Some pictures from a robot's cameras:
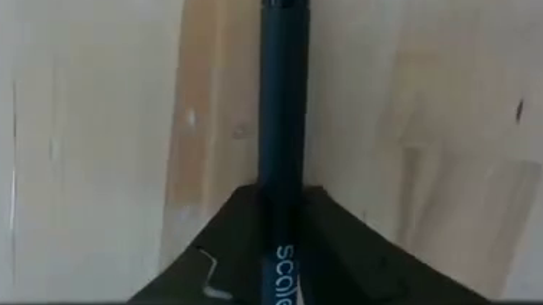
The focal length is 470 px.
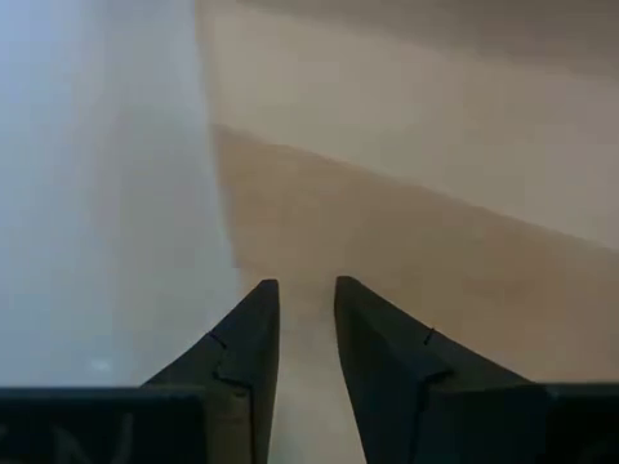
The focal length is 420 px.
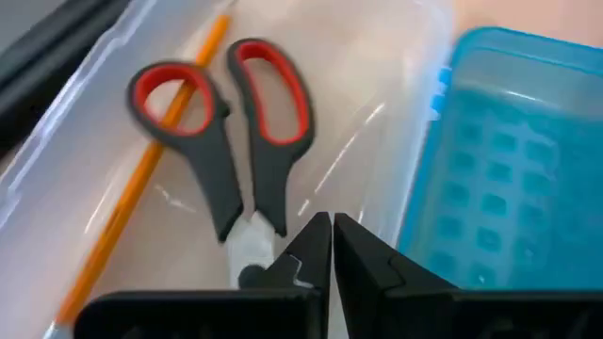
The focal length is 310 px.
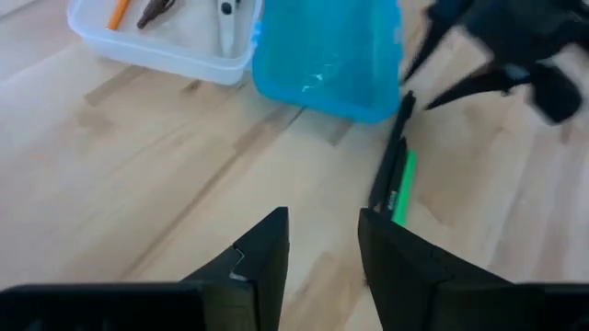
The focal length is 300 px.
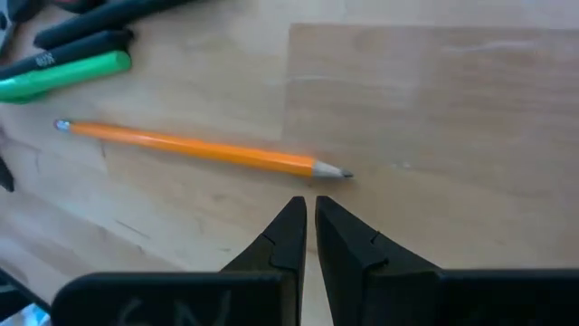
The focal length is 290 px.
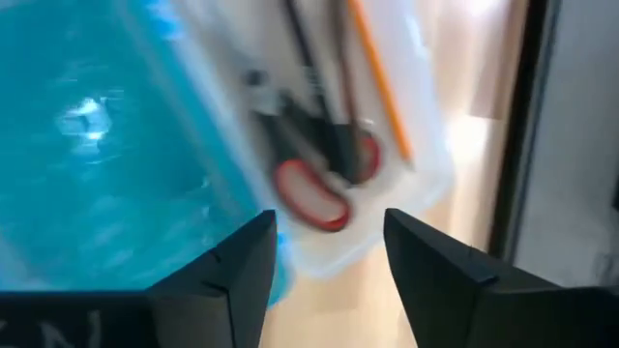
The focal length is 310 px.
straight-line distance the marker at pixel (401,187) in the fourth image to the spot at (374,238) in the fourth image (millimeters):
194
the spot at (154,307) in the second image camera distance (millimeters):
131
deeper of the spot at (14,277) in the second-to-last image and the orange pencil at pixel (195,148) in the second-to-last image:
spot at (14,277) in the second-to-last image
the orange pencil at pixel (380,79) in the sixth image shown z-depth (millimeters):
221
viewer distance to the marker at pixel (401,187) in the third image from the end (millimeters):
268
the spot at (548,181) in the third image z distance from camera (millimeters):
199
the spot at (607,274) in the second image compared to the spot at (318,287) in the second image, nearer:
spot at (607,274) in the second image
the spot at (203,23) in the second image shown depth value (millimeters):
110
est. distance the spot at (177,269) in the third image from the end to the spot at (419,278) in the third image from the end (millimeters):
192
